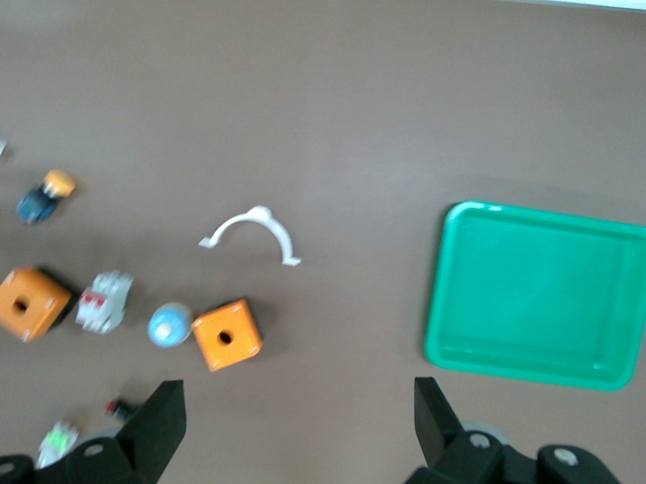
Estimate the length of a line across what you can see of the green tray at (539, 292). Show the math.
Physical size ≈ 26.2 cm
Edge pixels: (527, 379), (553, 213)
Apparent size = √((553 − 527)² + (379 − 213)²) = 168 px
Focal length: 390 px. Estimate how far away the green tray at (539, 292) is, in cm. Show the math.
Depth = focal length × physical size / apparent size = 390 × 26.2 / 168 = 60.8 cm
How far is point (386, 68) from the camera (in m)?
0.59
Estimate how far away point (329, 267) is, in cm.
61.7
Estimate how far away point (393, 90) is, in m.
0.59
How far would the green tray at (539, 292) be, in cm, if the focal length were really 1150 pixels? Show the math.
Depth = focal length × physical size / apparent size = 1150 × 26.2 / 168 = 179.3 cm
